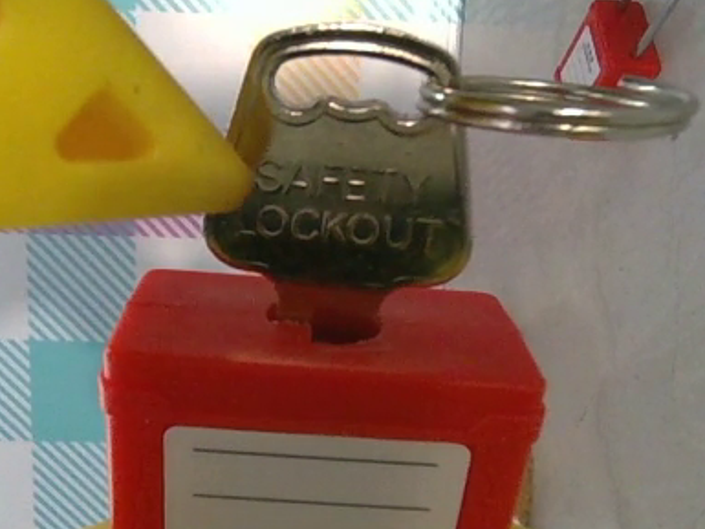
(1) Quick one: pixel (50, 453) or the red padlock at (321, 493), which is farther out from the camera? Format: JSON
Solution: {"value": "pixel (50, 453)"}
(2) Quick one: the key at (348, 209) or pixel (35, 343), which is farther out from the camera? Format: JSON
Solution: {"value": "pixel (35, 343)"}
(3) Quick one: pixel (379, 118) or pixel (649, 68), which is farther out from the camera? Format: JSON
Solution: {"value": "pixel (649, 68)"}
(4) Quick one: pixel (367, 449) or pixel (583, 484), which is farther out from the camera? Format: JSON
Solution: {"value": "pixel (583, 484)"}
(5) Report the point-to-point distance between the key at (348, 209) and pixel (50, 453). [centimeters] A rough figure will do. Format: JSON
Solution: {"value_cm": 61}
